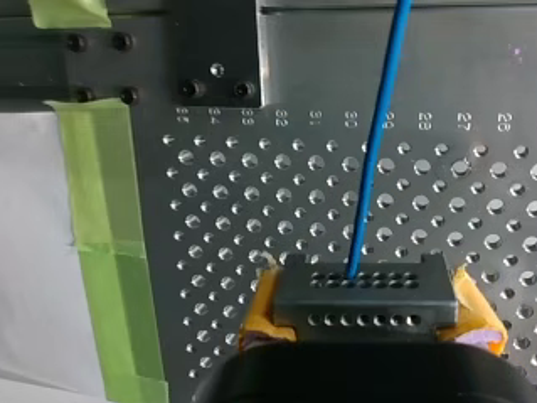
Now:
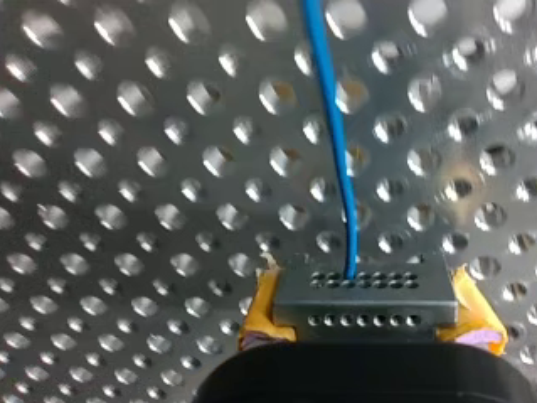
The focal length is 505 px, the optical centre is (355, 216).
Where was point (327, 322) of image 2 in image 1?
moved
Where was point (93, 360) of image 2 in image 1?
out of view
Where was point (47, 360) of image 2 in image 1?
out of view
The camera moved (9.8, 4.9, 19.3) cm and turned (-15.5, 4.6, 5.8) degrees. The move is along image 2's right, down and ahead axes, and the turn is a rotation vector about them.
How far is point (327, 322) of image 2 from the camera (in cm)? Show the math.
Match in image 1: it moved, so can't triangulate
Depth by eye ≈ 10.9 cm
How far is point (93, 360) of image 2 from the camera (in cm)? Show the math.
Match in image 1: out of view, so can't triangulate
Depth by eye ≈ 21.0 cm
